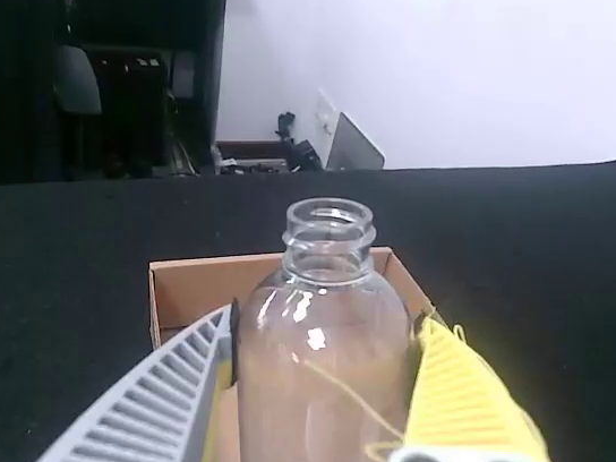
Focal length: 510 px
Estimate how far the spot at 274,238 lies from the spot at 162,87 in the physical scene. Round it.
114 centimetres.
Calculate the distance from the spot at 394,339 to the spot at 391,20. Round it.
106 centimetres.
Of the spot at 288,129 and the spot at 391,20, which lies nearer to the camera?
The spot at 391,20.
What's the depth of the spot at 459,424 in this frame? Round it.
9 centimetres.
Determine whether the spot at 394,339 is positioned at a distance of less than 8 centimetres from the camera. Return a boolean.
False
Estimate depth: the spot at 162,87. Round it.
143 centimetres.
